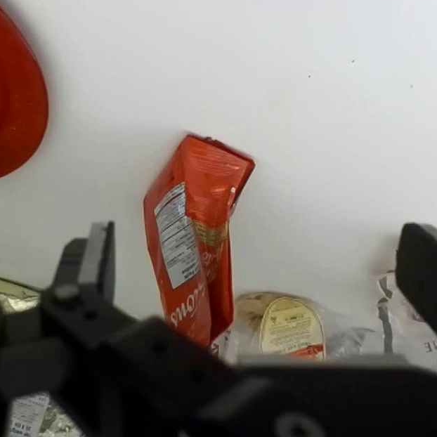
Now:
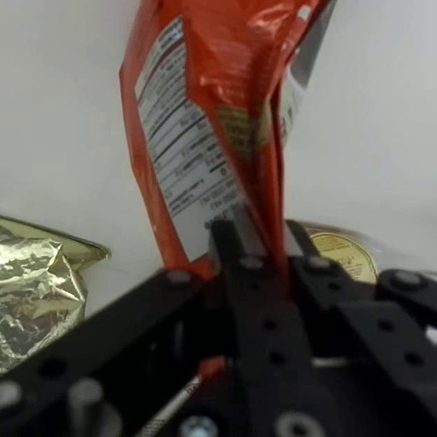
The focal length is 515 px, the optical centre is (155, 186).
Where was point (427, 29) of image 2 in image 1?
[306, 179]
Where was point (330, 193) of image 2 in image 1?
[281, 269]
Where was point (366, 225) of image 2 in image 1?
[309, 291]
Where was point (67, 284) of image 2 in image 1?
hidden
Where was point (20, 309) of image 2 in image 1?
hidden
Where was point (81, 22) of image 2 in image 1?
[141, 178]
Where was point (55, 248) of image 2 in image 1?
hidden
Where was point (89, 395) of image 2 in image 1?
on the gripper
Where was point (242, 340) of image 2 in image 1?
on the gripper
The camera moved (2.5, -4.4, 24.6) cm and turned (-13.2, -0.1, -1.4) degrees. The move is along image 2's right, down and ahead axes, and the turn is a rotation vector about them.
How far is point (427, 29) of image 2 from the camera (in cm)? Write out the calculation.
In image 1: (306, 179)
Lens distortion: small
Without the rotation = (306, 179) rotated by (13.2, 0.1, 1.4) degrees = (313, 62)
Shift in x = 313 - 427 = -114 px
Pixels from centre = 313 - 155 = 158 px
Depth = (focal length * move right - pixels from centre * move ahead) / shift = (515 * 2.5 - 158 * 24.6) / (-114) = (1287.5 - 3886.8) / (-114) = -2599.3 / (-114) = 22.8 cm
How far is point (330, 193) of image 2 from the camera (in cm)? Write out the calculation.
In image 1: (281, 269)
Lens distortion: small
Without the rotation = (281, 269) rotated by (13.2, 0.1, 1.4) degrees = (280, 153)
Shift in x = 280 - 330 = -50 px
Pixels from centre = 280 - 155 = 125 px
Depth = (focal length * move right - pixels from centre * move ahead) / shift = (515 * 2.5 - 125 * 24.6) / (-50) = (1287.5 - 3075) / (-50) = -1787.5 / (-50) = 35.8 cm
